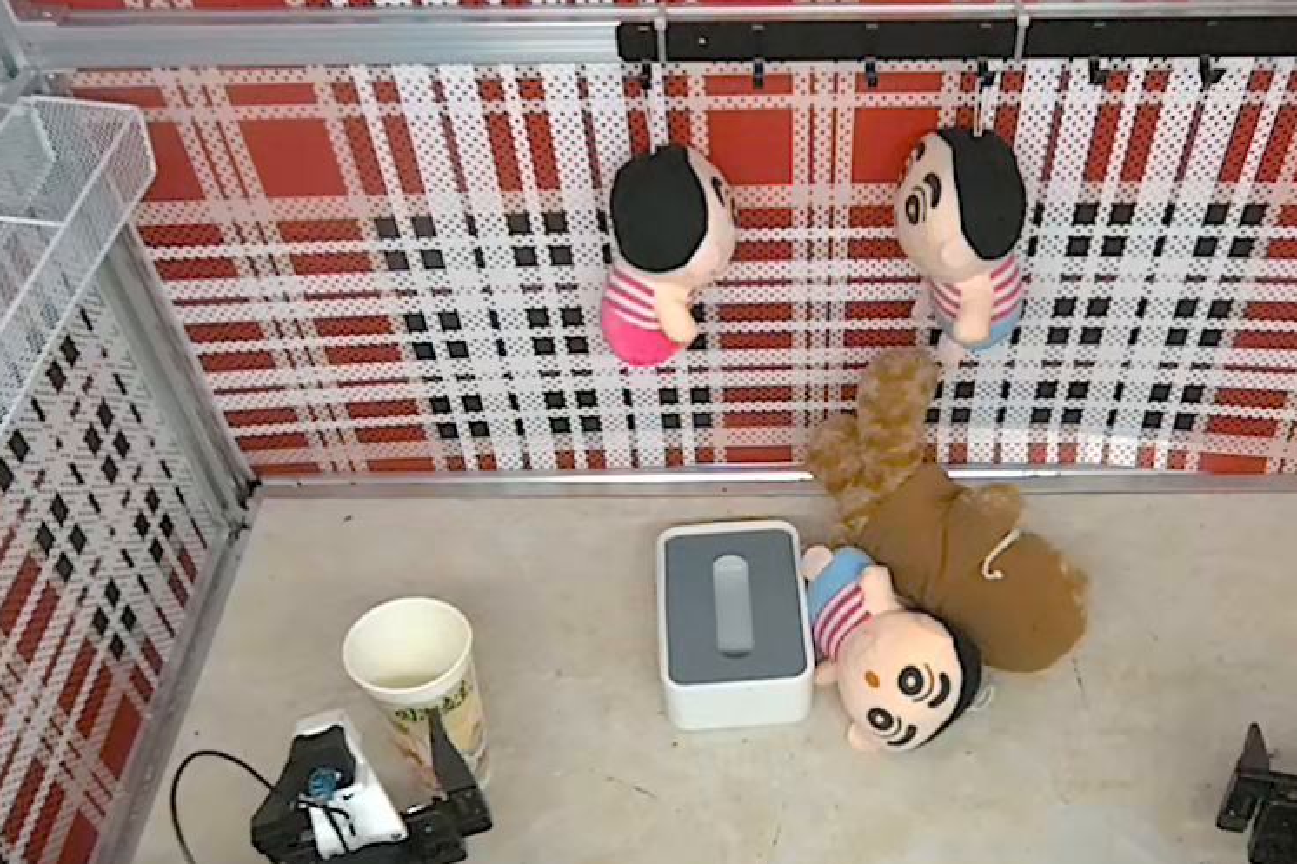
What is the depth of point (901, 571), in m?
1.050
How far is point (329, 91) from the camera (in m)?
0.966
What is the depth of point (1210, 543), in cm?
120.4
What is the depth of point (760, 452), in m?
1.286
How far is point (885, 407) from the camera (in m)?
1.077
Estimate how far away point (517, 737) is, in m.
1.055
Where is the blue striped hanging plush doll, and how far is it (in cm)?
(960, 200), 93.4 cm
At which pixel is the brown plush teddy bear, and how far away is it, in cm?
(948, 543), 103.5 cm
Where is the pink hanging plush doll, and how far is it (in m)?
(668, 218), 0.959 m
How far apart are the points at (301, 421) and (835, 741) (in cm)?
61.5
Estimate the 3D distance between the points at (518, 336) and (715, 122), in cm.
28.6
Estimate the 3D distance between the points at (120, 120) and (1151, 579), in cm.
90.8
